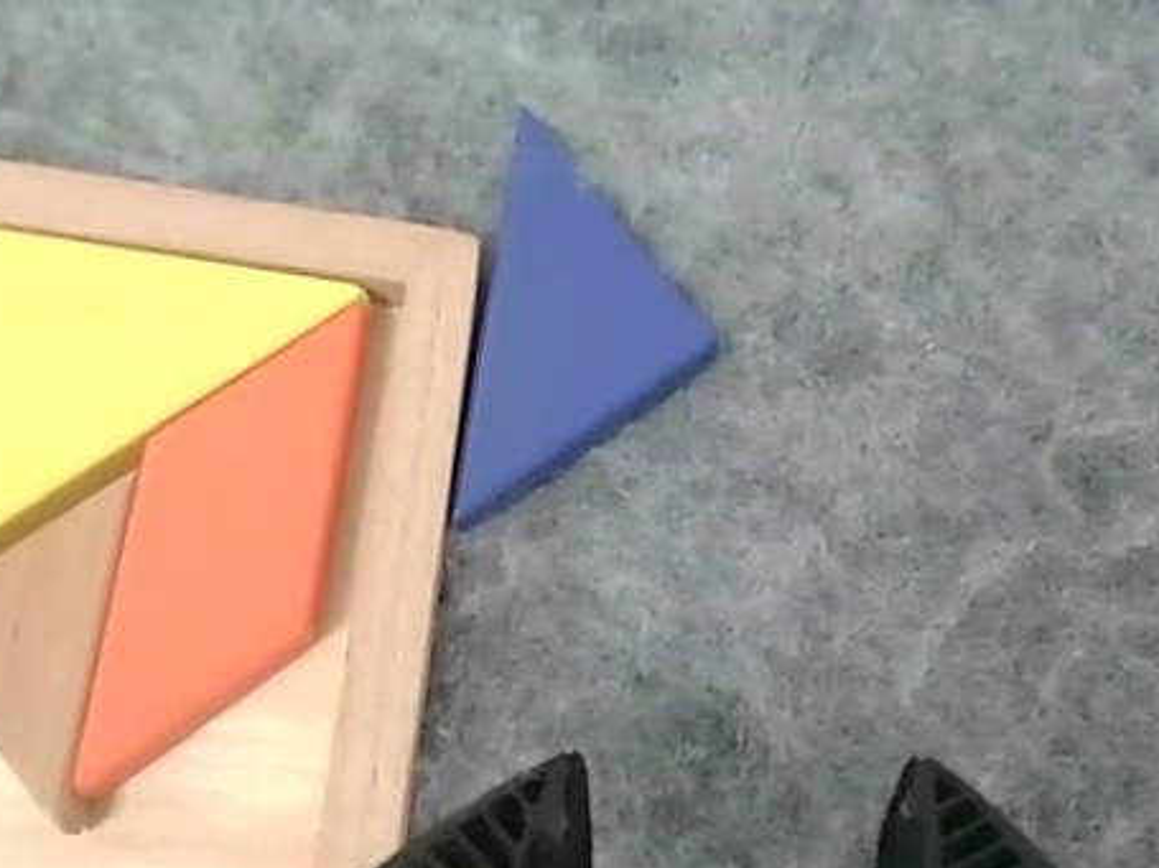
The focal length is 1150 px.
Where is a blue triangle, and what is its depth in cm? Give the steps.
Pixel: (566, 319)
Edges: (480, 317), (714, 356)
Span in the image = sqrt((714 - 480)^2 + (356 - 317)^2) = 237 px
Physical span: about 3.5 cm
Depth = focal length * physical span / span in the image = 1150 * 3.5 / 237 = 17.0 cm
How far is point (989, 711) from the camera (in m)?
0.17
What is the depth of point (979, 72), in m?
0.20
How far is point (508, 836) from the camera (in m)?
0.12
